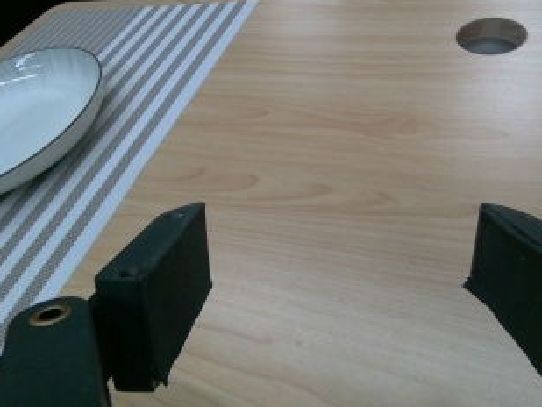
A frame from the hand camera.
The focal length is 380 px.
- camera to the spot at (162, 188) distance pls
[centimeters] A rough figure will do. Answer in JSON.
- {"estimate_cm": 27}
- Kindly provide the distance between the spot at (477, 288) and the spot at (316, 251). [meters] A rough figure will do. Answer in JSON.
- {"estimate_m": 0.12}
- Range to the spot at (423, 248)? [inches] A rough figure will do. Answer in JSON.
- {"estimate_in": 8}
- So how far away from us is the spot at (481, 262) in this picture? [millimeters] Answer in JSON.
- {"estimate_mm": 88}
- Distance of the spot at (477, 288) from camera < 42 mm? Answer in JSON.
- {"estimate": false}
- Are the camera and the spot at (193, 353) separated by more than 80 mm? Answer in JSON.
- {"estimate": true}
